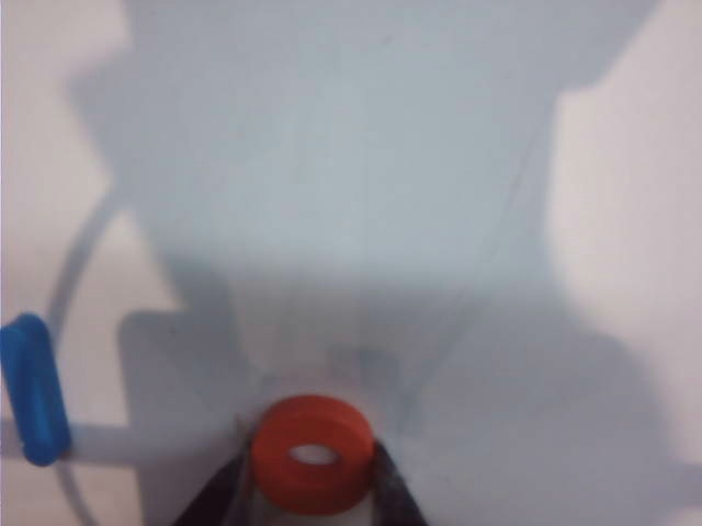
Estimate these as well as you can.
Is the blue straight bar at (x=34, y=387) less than 10 centimetres from where the fingers end? Yes or no? yes
